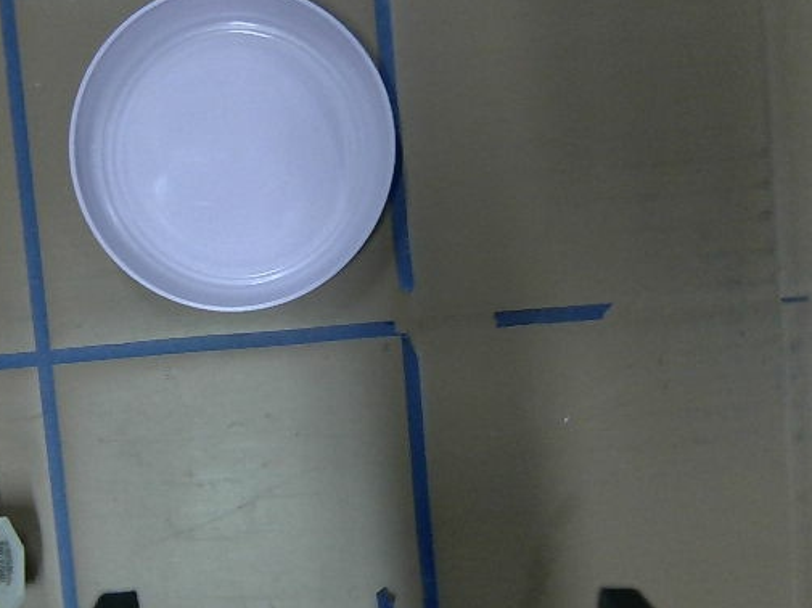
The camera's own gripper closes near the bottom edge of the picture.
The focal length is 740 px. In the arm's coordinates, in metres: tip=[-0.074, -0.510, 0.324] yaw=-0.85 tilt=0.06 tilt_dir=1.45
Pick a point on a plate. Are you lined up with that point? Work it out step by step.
Plate: at (233, 139)
Where the gripper would land: (354, 387)
Error right in the image ≈ -0.076 m
Error up in the image ≈ 0.162 m
Image right, in the arm's axes = (cos(yaw), sin(yaw)) = (cos(-0.85), sin(-0.85)) = (0.660, -0.751)
Image up, in the arm's axes = (-sin(yaw), cos(yaw)) = (0.751, 0.660)
Move = error right × image right + error up × image up = -0.076 × (0.660, -0.751) + 0.162 × (0.751, 0.660) = (0.072, 0.164) m
New position = tip + move = (-0.074, -0.510) + (0.072, 0.164) = (-0.002, -0.346) m
Length of the move = √(0.072² + 0.164²) = 0.179 m
Lined up (within 0.02 m)? 0.179 ≥ 0.02, so no
